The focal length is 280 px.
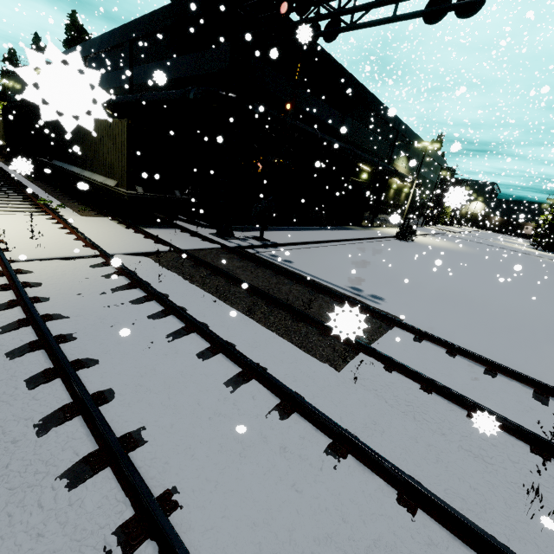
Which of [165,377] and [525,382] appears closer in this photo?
[165,377]

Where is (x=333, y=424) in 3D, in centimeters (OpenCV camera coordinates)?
(73, 191, 358)

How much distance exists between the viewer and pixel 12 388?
3.51m

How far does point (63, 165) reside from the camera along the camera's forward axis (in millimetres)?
16109

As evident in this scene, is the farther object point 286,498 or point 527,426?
point 527,426

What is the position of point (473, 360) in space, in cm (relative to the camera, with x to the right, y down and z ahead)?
(447, 189, 628)

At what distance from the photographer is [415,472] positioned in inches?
133

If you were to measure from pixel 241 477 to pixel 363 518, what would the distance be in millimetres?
1299

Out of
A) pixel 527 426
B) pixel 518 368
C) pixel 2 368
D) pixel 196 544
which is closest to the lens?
pixel 196 544

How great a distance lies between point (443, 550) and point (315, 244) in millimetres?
14731

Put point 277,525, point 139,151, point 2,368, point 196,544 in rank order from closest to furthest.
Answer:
1. point 196,544
2. point 277,525
3. point 2,368
4. point 139,151

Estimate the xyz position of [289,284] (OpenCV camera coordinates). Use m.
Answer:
(0.41, 0.24, 9.00)

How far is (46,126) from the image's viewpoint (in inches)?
698

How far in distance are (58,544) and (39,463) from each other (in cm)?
86

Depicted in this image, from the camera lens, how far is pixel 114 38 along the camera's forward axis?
1970cm

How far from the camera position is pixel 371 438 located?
12.1 feet

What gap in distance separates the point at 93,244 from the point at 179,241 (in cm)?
318

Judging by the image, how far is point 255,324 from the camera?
629cm

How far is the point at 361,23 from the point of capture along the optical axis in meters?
8.34

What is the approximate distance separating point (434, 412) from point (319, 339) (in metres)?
2.42

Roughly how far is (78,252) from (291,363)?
6.90 m

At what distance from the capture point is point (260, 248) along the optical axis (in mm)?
13234

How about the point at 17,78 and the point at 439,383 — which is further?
the point at 17,78
